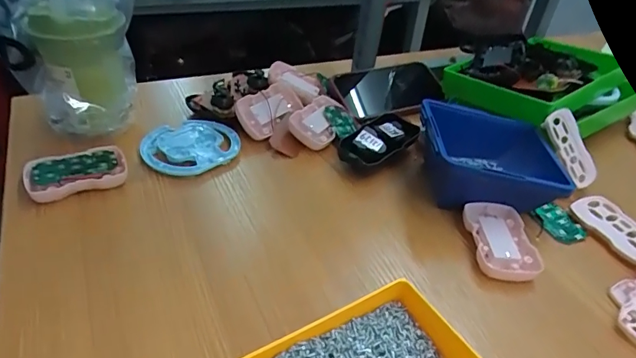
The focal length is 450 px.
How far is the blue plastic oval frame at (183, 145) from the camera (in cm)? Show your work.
Endpoints: (141, 158), (239, 136)
True size: about 11.3 cm
Apparent size = sqrt((239 - 141)^2 + (158 - 136)^2) = 100 px
Depth = focal length * true size / apparent size = 450 * 11.3 / 100 = 50.9 cm
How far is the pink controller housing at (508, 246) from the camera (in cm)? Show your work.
Endpoints: (486, 202), (518, 281)
True size: about 8.2 cm
Apparent size = sqrt((518 - 486)^2 + (281 - 202)^2) = 85 px
Depth = focal length * true size / apparent size = 450 * 8.2 / 85 = 43.4 cm
